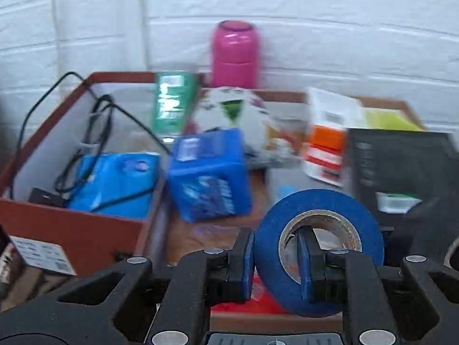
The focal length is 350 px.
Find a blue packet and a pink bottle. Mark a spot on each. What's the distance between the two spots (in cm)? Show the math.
Blue packet: pixel (210, 174), depth ≈ 25.5 cm
Pink bottle: pixel (236, 60), depth ≈ 43.8 cm
Gap across the image ≈ 13.2 cm
Depth gap = 43.8 - 25.5 = 18.3 cm
Total distance = √(gap across the image² + depth gap²) = √(13.2² + 18.3²) = 22.6 cm
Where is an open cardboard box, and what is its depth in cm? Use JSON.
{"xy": [71, 231], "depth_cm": 27.4}
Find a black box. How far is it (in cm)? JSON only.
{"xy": [401, 172], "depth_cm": 26.0}
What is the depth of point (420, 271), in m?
0.087
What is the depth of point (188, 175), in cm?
25.3
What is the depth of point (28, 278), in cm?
30.2
